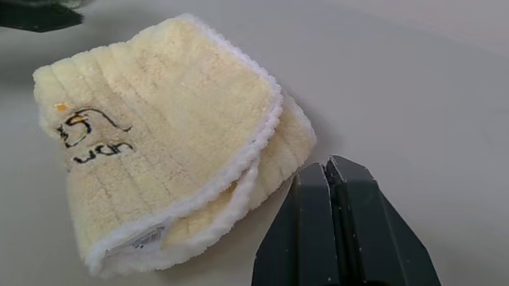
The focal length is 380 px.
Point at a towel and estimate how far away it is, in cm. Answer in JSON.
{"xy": [178, 134], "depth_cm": 19.5}
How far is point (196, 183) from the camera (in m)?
0.169
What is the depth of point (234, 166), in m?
0.170
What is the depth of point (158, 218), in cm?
15.5
